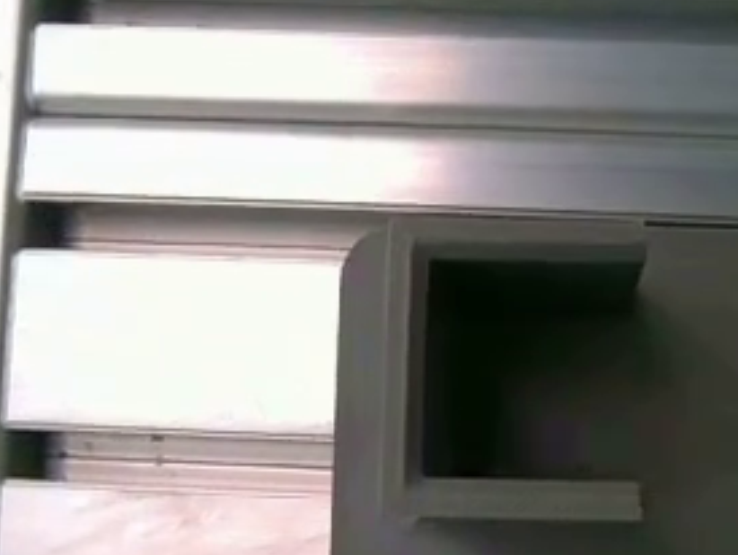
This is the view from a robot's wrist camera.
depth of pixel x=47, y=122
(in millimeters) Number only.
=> 202
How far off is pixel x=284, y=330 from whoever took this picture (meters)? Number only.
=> 0.187
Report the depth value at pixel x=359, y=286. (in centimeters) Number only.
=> 18.1
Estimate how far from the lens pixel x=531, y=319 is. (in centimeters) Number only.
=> 17.1
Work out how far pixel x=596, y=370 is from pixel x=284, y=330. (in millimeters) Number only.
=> 54
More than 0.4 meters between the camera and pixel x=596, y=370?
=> No
